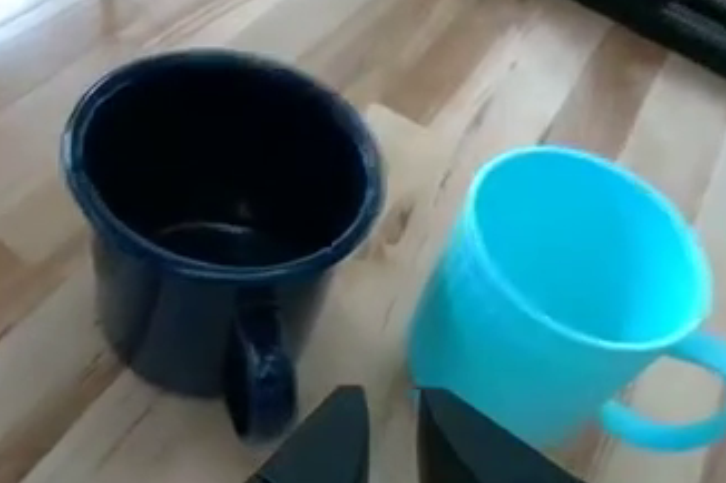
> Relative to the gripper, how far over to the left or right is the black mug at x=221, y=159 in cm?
5.7 cm to the left.
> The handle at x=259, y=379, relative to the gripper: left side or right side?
Left.
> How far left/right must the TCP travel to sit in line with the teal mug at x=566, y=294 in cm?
8.5 cm to the right.
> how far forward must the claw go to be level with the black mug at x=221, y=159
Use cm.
Approximately 19.7 cm.
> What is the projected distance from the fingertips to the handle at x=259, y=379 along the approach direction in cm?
Approximately 9.6 cm.
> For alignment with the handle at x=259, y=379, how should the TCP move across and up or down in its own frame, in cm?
3.3 cm to the left, 4.0 cm down.
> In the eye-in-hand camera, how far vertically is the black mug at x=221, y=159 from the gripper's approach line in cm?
0.8 cm up.
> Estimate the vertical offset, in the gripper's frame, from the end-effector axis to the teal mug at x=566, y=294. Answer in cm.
4.6 cm down.
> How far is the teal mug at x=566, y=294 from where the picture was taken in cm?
Approximately 29.9 cm.
